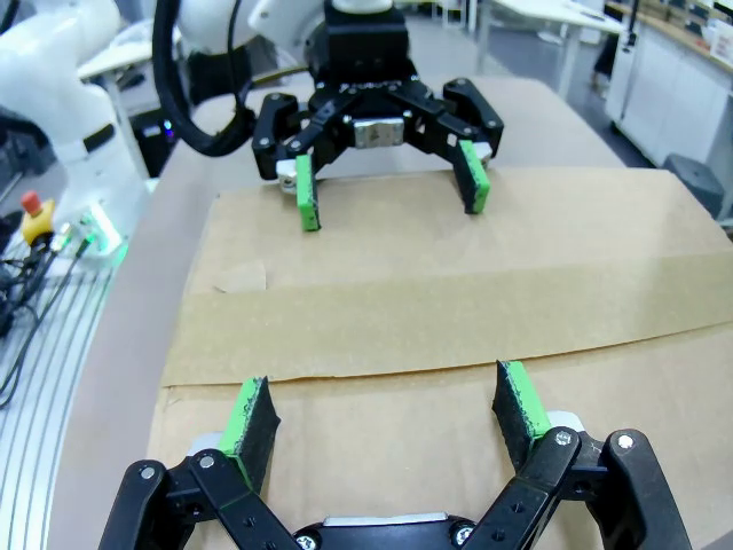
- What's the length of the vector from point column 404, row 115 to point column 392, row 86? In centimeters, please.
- Estimated: 2.3 centimeters.
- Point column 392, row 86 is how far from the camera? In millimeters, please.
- I'd estimate 250 millimeters.
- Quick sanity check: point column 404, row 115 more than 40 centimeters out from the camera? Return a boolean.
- False
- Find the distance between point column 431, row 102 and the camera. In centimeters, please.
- I'd say 24.6 centimeters.
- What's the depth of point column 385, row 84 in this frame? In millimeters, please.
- It's roughly 252 millimeters from the lens.
